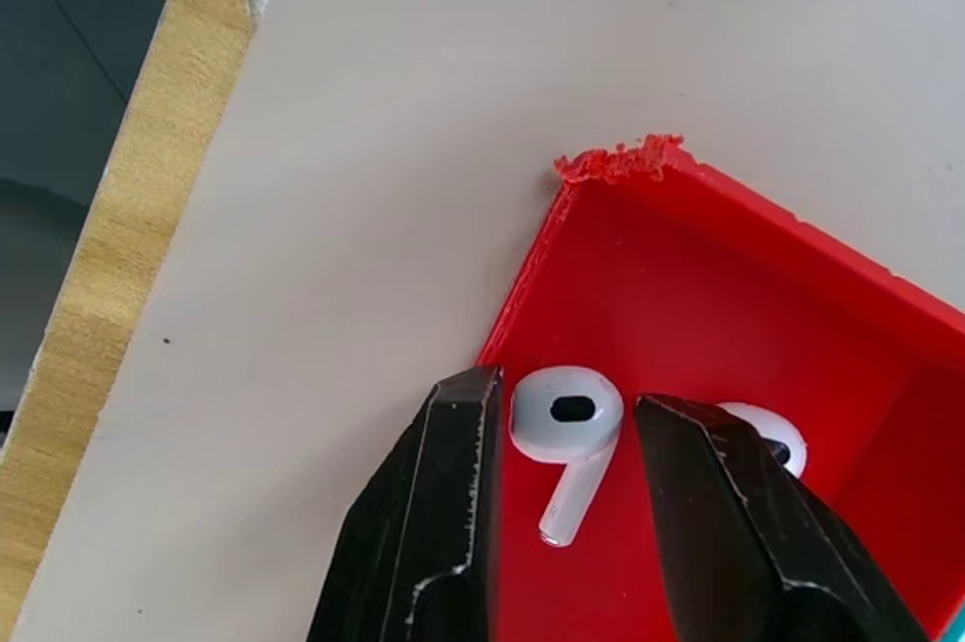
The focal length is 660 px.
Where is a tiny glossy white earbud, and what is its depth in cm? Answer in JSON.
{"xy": [786, 433], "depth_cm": 10.9}
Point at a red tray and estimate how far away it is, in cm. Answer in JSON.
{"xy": [671, 280], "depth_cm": 11.0}
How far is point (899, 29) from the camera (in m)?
0.11
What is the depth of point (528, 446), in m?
0.10
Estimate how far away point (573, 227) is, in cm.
10.7
